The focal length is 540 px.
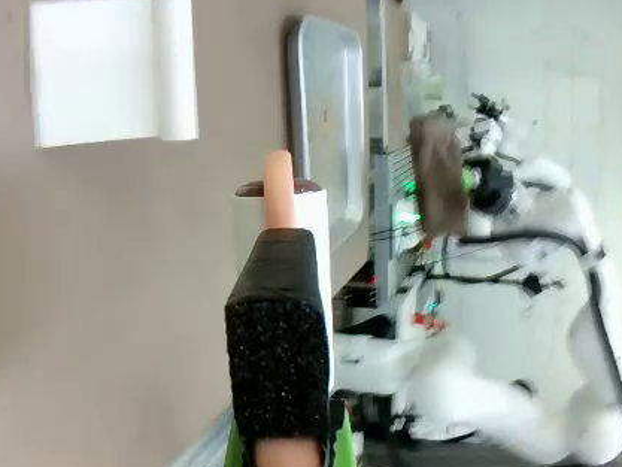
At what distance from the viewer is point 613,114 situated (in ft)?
10.312

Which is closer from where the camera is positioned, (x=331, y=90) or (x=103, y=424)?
(x=103, y=424)

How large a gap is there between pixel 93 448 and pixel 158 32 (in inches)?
13.05

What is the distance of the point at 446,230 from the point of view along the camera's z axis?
0.739 meters

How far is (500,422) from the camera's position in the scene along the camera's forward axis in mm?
930

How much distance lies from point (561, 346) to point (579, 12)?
2.330 m

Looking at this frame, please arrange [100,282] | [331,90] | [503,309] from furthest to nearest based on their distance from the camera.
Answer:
1. [503,309]
2. [331,90]
3. [100,282]

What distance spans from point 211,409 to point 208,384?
35mm

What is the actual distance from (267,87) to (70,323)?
40.7 cm

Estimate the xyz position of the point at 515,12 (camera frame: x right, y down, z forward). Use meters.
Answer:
(1.374, -1.456, 3.222)

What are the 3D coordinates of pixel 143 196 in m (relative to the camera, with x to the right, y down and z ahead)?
(-0.144, -0.034, 0.455)

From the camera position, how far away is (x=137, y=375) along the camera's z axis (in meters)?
0.457

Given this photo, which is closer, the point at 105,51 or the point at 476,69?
the point at 105,51

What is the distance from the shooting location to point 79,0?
0.324 metres

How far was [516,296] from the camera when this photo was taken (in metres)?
3.691

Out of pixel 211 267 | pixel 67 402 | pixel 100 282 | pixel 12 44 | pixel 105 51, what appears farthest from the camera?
pixel 211 267

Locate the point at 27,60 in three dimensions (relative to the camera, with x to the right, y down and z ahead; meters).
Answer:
(-0.188, -0.121, 0.319)

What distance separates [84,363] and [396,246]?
189.1 centimetres

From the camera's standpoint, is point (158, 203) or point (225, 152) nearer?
point (158, 203)

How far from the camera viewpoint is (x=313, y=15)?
80.1 cm

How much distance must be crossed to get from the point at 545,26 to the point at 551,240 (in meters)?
2.887

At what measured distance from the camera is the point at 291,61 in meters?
0.703

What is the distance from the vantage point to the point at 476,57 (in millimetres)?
3408
